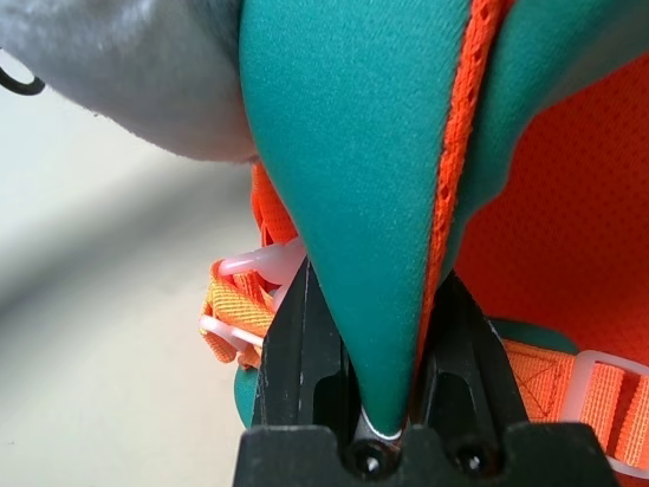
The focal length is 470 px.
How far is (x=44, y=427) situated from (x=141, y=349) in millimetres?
58

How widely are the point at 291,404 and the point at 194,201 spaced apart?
283 millimetres

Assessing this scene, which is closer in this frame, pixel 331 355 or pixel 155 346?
pixel 331 355

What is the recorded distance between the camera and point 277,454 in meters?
0.064

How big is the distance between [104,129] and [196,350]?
0.863 feet

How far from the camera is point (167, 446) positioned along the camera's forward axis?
0.739ft

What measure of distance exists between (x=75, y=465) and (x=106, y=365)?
51 millimetres

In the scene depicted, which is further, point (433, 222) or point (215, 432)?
point (215, 432)

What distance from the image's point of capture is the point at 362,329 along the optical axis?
0.264 feet

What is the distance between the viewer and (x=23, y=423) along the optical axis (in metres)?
0.245

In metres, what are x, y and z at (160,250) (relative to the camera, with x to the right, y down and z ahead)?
(-0.109, 0.004, 0.311)

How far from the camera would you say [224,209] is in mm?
326

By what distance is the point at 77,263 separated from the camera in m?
0.315

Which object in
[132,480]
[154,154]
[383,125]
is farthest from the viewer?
[154,154]

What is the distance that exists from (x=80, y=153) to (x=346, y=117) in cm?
40.0

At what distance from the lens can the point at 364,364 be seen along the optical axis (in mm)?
83

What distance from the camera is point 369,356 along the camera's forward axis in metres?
0.081

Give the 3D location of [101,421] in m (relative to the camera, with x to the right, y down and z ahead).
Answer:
(-0.113, 0.090, 0.239)

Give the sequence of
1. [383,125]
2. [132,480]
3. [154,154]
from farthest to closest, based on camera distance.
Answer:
1. [154,154]
2. [132,480]
3. [383,125]

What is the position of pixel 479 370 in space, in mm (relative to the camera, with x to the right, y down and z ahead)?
(26, 21, 78)

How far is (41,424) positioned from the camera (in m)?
0.243

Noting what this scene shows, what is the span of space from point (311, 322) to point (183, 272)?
223 mm

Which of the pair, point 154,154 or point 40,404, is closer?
point 40,404
